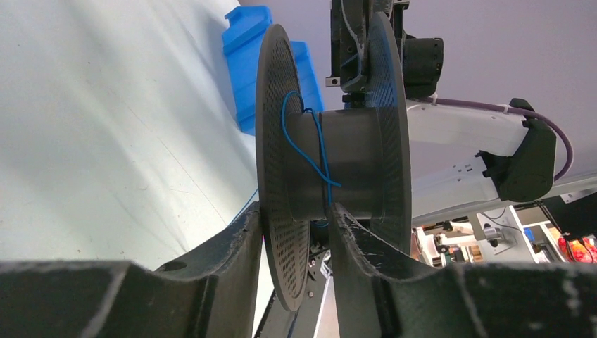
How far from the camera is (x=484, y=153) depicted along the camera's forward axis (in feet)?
1.533

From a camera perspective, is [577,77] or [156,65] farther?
[577,77]

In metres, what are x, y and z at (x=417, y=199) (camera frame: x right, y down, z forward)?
(0.195, 0.051, 0.507)

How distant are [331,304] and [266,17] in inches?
21.70

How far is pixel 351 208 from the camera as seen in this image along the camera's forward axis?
0.617 feet

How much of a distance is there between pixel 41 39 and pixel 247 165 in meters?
0.303

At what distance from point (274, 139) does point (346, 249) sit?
0.092 m

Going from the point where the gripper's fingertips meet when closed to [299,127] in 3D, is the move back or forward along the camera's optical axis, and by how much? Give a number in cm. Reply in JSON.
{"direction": "forward", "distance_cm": 4.3}

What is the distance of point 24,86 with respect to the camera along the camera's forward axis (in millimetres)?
269

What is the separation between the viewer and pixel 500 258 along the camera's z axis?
1.020m

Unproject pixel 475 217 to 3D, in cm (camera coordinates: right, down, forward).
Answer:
(62.5, 17.4, 107.6)

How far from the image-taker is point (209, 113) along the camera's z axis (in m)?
0.476

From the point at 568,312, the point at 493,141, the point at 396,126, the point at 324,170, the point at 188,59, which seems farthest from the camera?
the point at 188,59

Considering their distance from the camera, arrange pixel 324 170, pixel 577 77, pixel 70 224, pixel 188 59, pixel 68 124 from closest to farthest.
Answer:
pixel 324 170
pixel 70 224
pixel 68 124
pixel 188 59
pixel 577 77

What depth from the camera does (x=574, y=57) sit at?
0.633 meters

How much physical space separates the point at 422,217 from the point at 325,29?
49.0 cm

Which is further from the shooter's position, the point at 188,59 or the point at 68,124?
the point at 188,59

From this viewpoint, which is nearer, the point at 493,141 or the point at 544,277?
the point at 544,277

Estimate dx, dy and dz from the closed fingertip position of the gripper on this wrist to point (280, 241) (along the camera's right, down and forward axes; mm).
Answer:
(-9, 19, 8)

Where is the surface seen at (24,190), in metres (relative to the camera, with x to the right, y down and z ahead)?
(-0.226, 0.017, 0.246)

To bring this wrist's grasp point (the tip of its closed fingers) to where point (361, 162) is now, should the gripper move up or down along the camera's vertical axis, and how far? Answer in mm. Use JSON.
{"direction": "up", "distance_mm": 23}

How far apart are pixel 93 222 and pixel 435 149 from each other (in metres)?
0.763

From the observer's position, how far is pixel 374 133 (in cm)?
18.8

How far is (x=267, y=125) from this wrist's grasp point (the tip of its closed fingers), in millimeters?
45

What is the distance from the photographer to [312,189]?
186mm

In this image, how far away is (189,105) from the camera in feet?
1.458

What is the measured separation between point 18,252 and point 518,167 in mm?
547
